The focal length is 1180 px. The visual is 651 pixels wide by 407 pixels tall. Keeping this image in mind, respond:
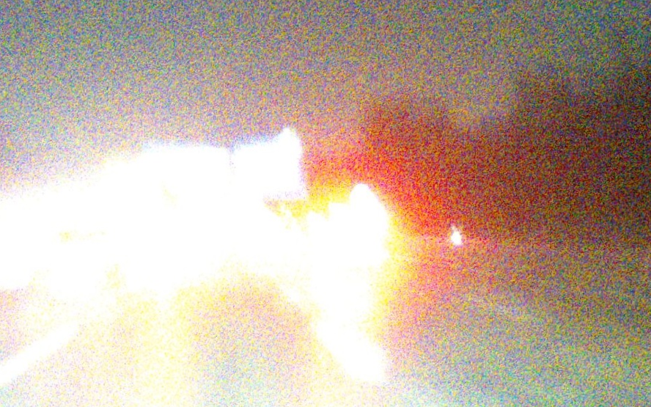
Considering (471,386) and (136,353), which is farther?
(136,353)

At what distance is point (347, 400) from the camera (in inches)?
397

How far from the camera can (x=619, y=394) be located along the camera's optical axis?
10.9 metres

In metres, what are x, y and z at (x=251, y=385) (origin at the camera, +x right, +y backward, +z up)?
(-0.70, -11.04, -1.62)

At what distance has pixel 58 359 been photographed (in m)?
12.9

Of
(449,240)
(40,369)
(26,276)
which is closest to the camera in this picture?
(40,369)

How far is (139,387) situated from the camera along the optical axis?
35.4ft

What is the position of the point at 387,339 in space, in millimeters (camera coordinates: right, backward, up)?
(797, -15364, -1673)

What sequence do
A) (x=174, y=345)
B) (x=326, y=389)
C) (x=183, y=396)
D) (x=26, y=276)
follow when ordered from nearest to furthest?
(x=183, y=396) → (x=326, y=389) → (x=174, y=345) → (x=26, y=276)

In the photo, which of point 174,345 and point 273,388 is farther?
point 174,345

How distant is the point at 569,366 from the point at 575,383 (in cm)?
189

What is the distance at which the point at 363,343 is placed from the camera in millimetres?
15180

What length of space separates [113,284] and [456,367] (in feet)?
31.8

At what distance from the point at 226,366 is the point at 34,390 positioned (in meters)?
2.61

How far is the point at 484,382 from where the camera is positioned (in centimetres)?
1165

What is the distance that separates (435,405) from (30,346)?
18.7ft

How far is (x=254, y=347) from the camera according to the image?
1455 cm

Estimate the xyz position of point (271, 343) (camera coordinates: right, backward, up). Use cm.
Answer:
(-68, -1477, -167)

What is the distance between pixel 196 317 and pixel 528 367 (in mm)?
6601

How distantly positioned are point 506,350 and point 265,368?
10.4 feet

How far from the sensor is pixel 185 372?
1192cm

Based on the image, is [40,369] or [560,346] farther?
[560,346]

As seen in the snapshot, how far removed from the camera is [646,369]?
41.7 feet
